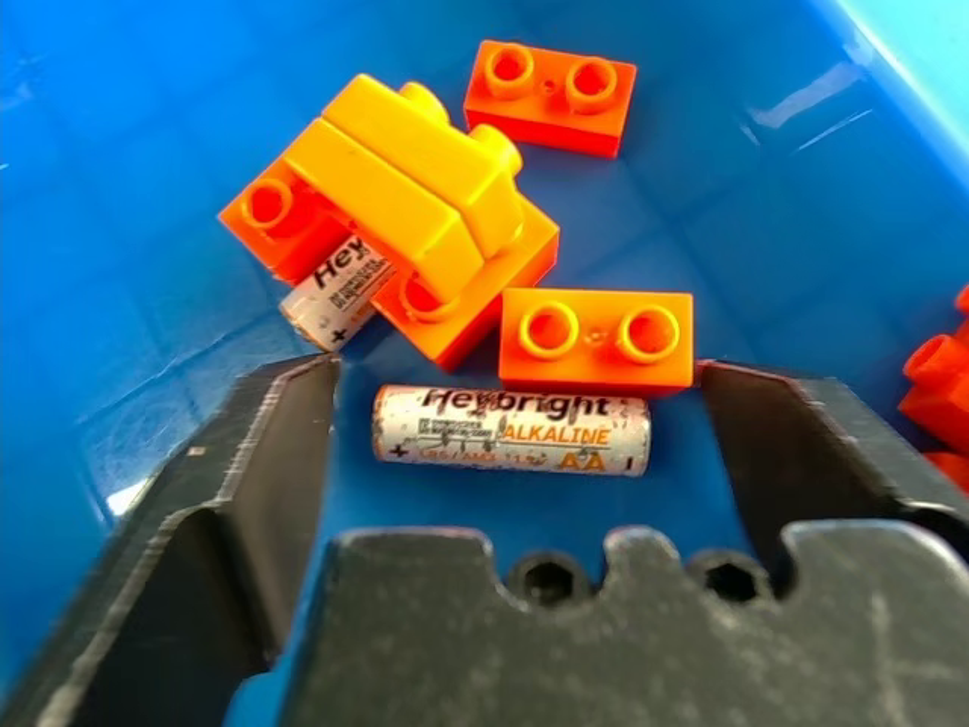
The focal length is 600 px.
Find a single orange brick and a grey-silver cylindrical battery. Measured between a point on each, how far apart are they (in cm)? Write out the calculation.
Single orange brick: at (598, 341), depth: about 9.7 cm
Grey-silver cylindrical battery: at (514, 432), depth: about 10.1 cm
Difference in the image plane: about 2.0 cm
Depth difference = 10.1 - 9.7 = 0.4 cm
Distance = sqrt(difference in the image plane^2 + depth difference^2) = sqrt(2.0^2 + 0.4^2) = 2.0 cm
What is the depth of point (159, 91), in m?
0.134
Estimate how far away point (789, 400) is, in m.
0.078
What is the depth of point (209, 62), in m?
0.135
